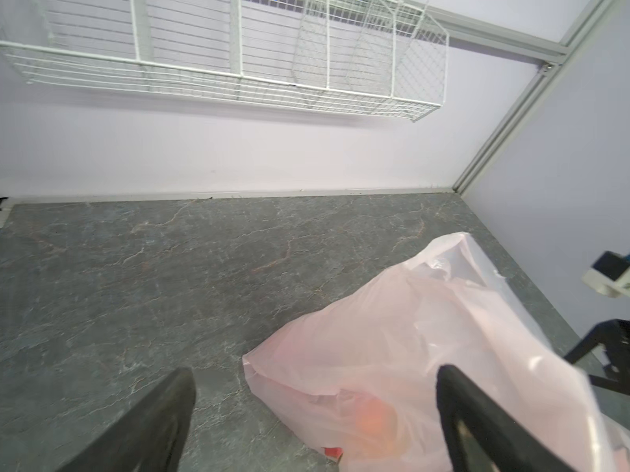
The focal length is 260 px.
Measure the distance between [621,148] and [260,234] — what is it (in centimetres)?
79.9

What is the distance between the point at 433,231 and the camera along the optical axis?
0.728 meters

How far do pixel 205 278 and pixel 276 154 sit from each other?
30.2cm

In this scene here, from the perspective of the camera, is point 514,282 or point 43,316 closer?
point 43,316

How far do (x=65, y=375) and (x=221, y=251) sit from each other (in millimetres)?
269

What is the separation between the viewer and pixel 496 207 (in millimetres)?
832

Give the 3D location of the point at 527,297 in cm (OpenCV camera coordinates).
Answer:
(51.7, 13.9, 66.1)

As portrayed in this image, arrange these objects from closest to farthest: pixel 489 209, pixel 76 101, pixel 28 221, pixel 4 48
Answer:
pixel 4 48
pixel 76 101
pixel 28 221
pixel 489 209

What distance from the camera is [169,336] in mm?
405

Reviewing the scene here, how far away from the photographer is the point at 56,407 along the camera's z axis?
324mm

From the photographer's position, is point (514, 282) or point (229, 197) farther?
point (514, 282)

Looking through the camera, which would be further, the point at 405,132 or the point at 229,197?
the point at 405,132

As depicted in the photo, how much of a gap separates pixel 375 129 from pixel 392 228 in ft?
0.772

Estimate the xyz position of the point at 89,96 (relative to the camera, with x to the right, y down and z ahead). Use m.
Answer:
(-0.369, -0.214, 0.422)

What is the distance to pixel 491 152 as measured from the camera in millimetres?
814

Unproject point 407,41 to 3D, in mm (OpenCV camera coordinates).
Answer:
(175, -346, 501)

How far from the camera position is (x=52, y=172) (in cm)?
48.4

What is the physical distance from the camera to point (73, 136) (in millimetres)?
454

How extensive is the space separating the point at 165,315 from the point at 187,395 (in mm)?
397

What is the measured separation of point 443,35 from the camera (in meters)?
0.513

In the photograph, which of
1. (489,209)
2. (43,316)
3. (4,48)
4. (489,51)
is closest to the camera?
(4,48)

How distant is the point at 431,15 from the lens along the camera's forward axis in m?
0.470

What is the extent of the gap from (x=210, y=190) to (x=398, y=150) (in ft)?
1.641
